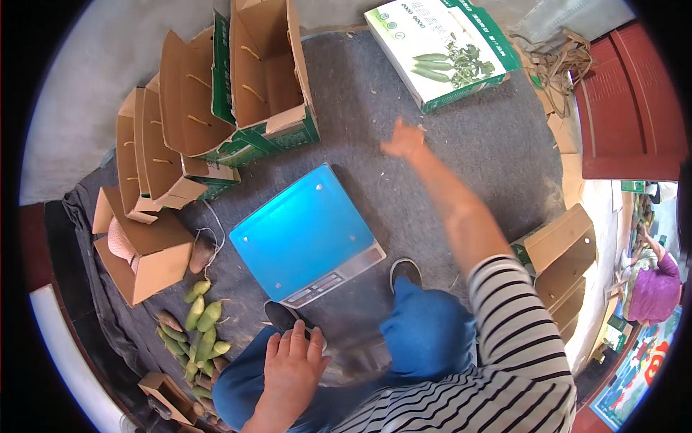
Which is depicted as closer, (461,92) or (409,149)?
(409,149)

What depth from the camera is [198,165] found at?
0.400 metres

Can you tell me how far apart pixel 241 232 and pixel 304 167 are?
0.257 m

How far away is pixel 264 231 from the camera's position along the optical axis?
0.529 m

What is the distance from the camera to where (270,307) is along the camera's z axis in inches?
24.58

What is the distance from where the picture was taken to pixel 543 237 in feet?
1.388

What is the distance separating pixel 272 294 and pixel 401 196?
0.456 m

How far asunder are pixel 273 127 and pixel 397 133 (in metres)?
0.301

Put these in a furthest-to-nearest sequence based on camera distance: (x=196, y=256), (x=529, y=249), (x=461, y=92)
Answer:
1. (x=196, y=256)
2. (x=461, y=92)
3. (x=529, y=249)

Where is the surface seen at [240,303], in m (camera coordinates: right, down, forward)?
(-0.409, 0.320, 0.644)

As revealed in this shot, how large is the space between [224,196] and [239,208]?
73 mm

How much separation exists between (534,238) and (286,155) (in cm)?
72.1

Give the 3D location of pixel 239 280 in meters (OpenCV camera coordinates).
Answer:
(-0.400, 0.233, 0.643)

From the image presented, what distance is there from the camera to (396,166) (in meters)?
0.626

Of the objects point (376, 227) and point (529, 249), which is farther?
point (376, 227)

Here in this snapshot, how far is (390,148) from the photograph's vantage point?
490mm

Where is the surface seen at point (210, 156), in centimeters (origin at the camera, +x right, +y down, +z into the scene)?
(-37.5, -14.0, 45.6)

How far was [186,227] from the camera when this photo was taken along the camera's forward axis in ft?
2.007

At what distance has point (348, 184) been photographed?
624mm

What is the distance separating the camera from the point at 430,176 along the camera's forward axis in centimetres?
38.3

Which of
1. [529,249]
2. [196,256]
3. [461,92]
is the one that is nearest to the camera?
[529,249]

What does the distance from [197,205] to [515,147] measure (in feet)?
3.756

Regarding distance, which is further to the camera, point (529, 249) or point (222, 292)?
point (222, 292)
